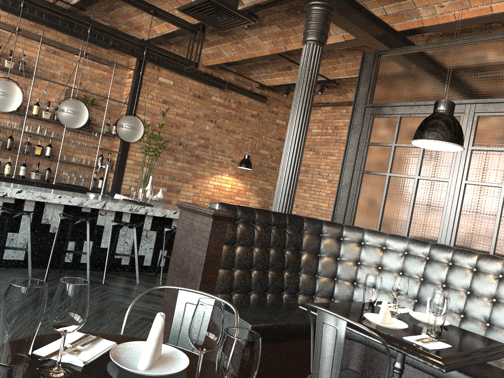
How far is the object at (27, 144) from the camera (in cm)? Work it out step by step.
Edge pixels: (30, 135), (26, 154)
Real size ~ 27.8 cm
Apparent size = sqrt((30 - 26)**2 + (154 - 135)**2) = 19 px
Focal length ~ 440 px
Depth = focal length * real size / apparent size = 440 * 27.8 / 19 = 643.8 cm
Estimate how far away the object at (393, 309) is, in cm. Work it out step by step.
Edge pixels: (377, 305), (412, 311)
Real size ~ 22.9 cm
Apparent size = sqrt((412 - 377)**2 + (311 - 305)**2) = 36 px
Depth = focal length * real size / apparent size = 440 * 22.9 / 36 = 279.9 cm
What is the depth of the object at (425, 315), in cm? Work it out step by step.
Edge pixels: (428, 297), (448, 324)
Real size ~ 20.6 cm
Apparent size = sqrt((448 - 428)**2 + (324 - 297)**2) = 34 px
Depth = focal length * real size / apparent size = 440 * 20.6 / 34 = 266.6 cm
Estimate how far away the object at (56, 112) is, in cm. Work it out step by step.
Edge pixels: (56, 105), (56, 121)
Real size ~ 23.9 cm
Apparent size = 121 - 105 = 16 px
Depth = focal length * real size / apparent size = 440 * 23.9 / 16 = 657.2 cm
